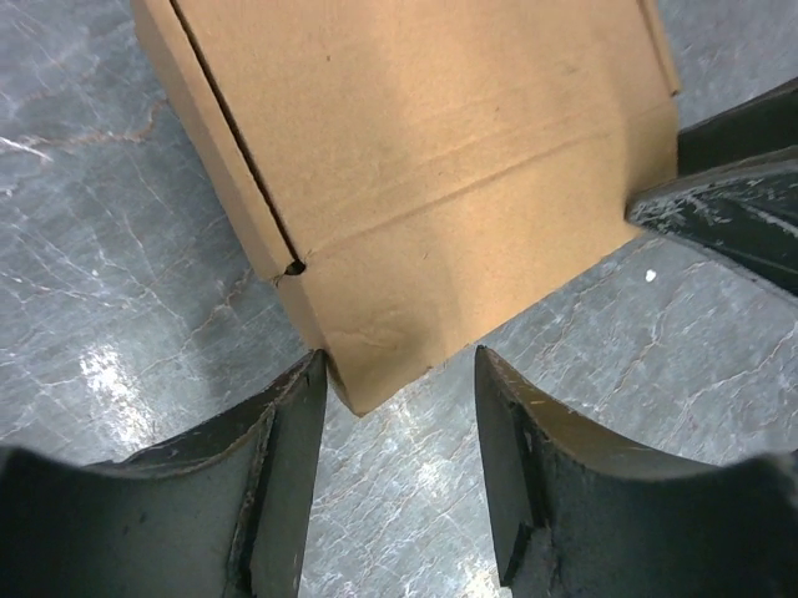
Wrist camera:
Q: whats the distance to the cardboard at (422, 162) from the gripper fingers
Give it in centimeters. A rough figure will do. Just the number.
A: 6
